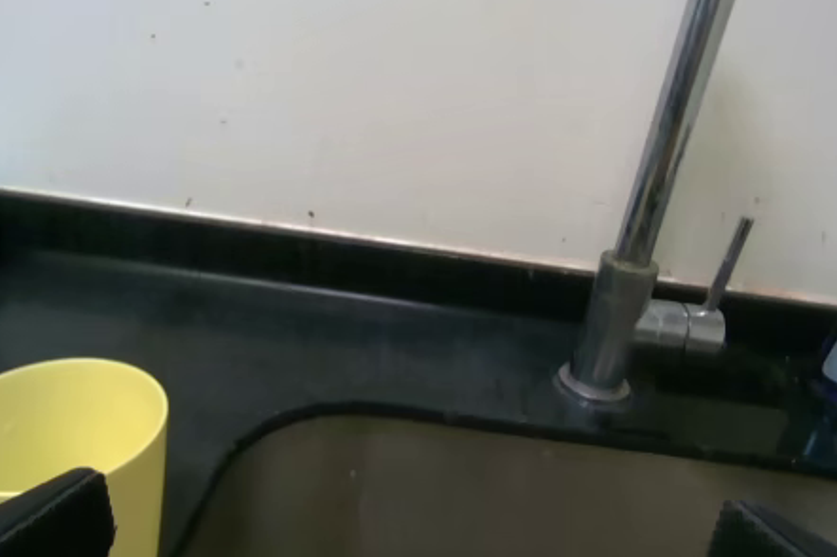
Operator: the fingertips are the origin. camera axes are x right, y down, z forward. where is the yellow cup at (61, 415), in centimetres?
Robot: (-13.6, 1.5, 14.0)
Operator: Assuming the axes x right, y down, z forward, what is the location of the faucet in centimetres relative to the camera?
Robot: (11.7, 0.8, 33.5)
